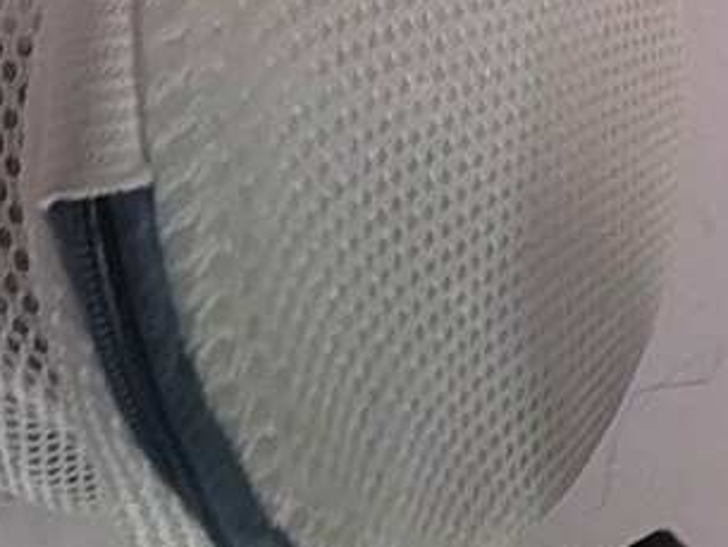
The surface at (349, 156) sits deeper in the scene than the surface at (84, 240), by 2 centimeters.
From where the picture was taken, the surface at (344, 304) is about 10 centimeters away.
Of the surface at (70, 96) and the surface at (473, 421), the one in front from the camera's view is the surface at (70, 96).
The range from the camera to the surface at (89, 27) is 8 centimeters.
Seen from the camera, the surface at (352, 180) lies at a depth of 10 centimeters.
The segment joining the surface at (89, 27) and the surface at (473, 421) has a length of 8 centimeters.
